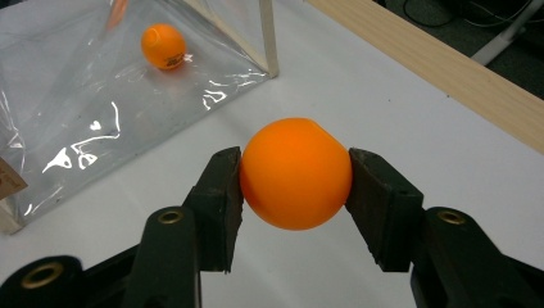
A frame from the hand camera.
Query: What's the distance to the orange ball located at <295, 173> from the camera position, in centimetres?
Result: 7.2
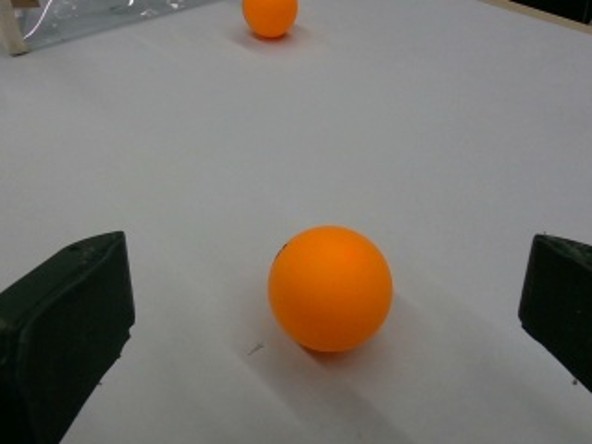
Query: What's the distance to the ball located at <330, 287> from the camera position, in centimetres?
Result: 11.4
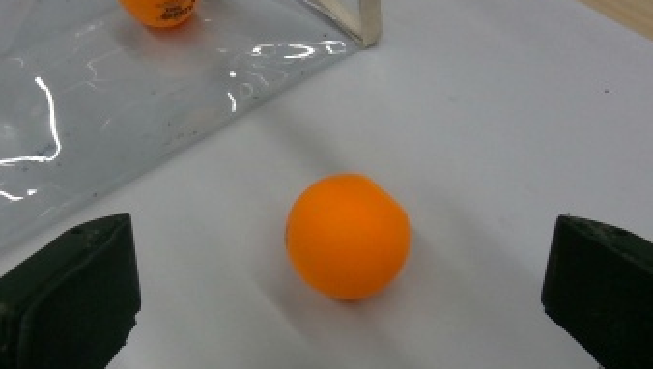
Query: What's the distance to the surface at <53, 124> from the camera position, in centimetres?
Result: 18.0
